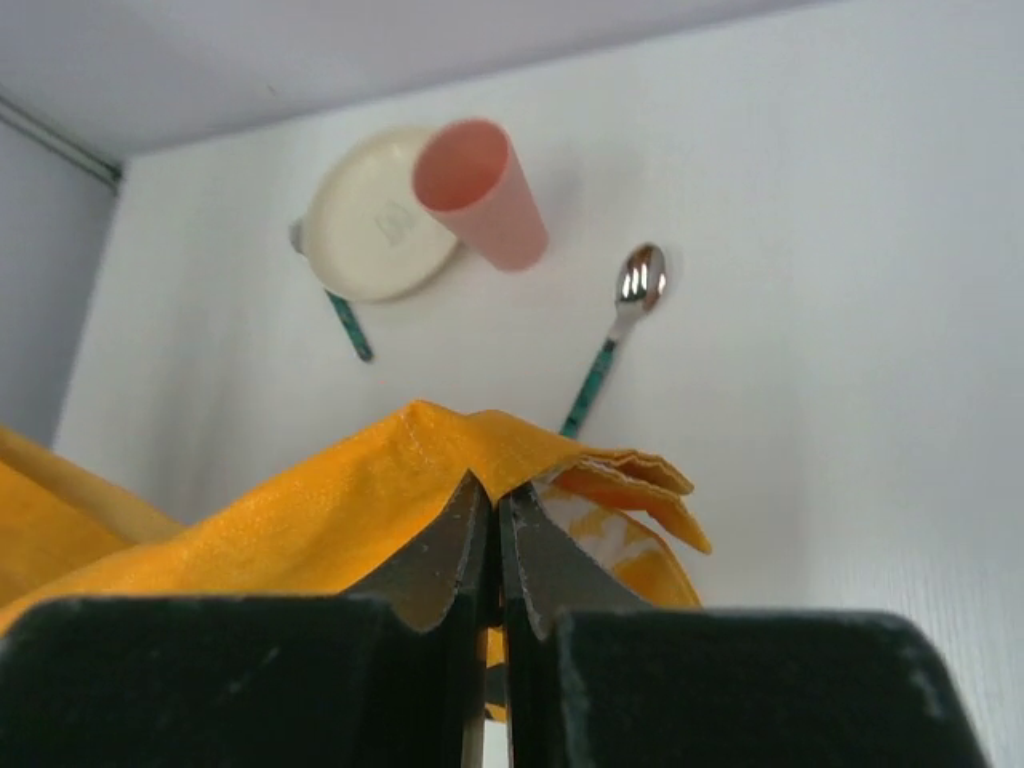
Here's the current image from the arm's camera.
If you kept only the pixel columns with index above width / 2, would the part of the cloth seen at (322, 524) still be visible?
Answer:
no
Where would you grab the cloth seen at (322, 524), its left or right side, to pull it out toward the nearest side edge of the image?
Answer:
left
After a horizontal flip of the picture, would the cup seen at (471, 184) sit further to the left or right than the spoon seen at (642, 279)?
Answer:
right
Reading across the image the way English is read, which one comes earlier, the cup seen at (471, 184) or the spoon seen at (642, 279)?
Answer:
the cup
